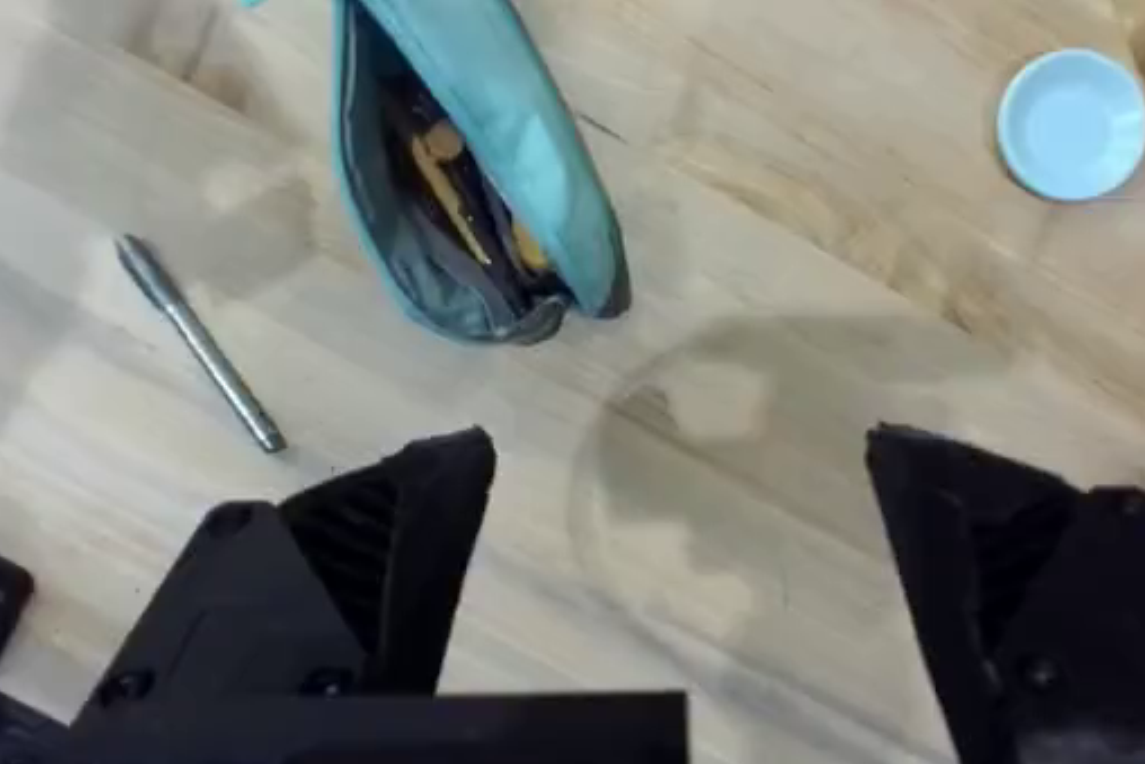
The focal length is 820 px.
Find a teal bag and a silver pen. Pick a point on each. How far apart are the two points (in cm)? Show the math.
Teal bag: at (447, 46), depth ≈ 37.2 cm
Silver pen: at (136, 258), depth ≈ 45.0 cm
Difference across the image ≈ 20.9 cm
Depth difference = 45.0 - 37.2 = 7.8 cm
Distance = √(difference across the image² + depth difference²) = √(20.9² + 7.8²) = 22.3 cm
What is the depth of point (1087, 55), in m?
0.433
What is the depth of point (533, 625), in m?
0.471
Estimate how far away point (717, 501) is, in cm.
46.6
